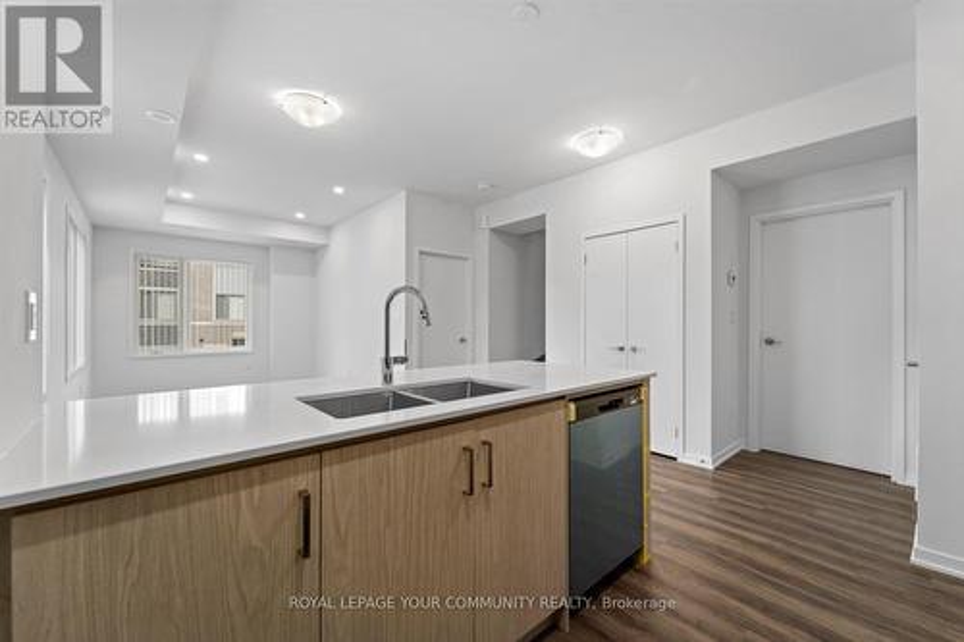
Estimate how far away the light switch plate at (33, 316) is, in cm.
128.5
